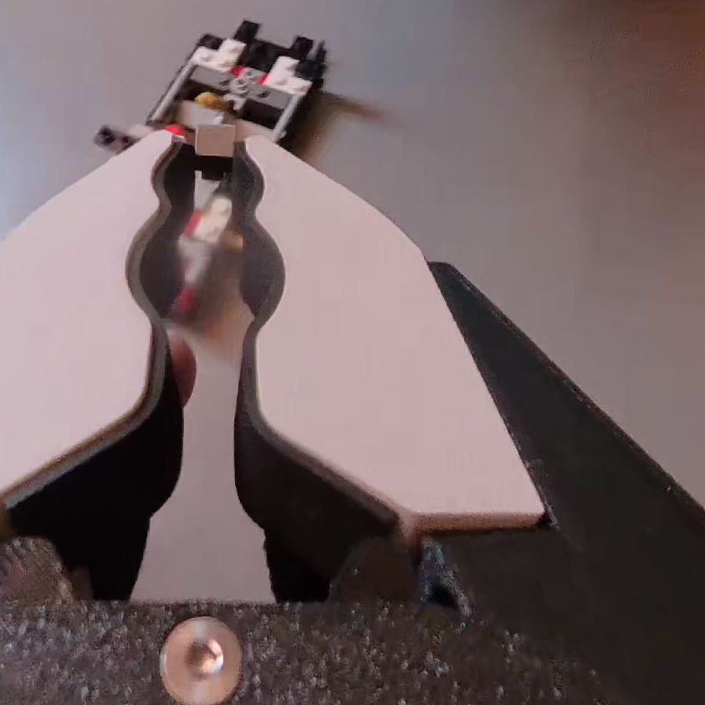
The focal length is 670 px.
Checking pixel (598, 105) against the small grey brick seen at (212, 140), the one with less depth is the small grey brick seen at (212, 140).
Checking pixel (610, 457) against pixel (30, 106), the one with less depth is pixel (610, 457).
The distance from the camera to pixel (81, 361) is 8 centimetres.
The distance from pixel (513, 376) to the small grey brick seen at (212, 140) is 7 centimetres.
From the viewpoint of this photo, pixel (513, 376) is 9 centimetres away.
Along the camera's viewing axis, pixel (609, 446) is 8 centimetres out.
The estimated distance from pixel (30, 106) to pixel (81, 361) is 22 centimetres.
